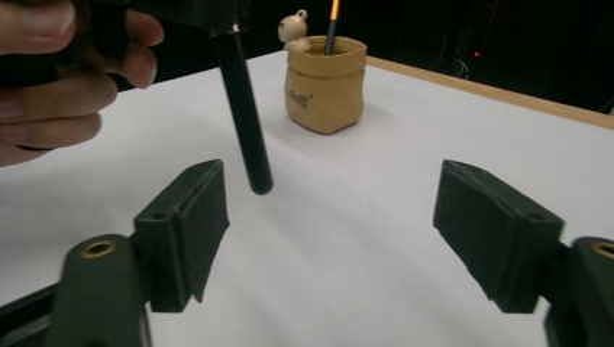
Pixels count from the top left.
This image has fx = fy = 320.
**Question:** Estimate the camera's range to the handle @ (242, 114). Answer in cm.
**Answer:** roughly 14 centimeters

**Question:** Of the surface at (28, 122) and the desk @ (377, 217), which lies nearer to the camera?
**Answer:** the surface at (28, 122)

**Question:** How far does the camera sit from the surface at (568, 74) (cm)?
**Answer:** roughly 131 centimeters

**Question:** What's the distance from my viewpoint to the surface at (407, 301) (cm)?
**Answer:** roughly 16 centimeters

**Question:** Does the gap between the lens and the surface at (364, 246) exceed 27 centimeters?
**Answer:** no

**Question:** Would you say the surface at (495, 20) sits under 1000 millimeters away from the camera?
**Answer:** no

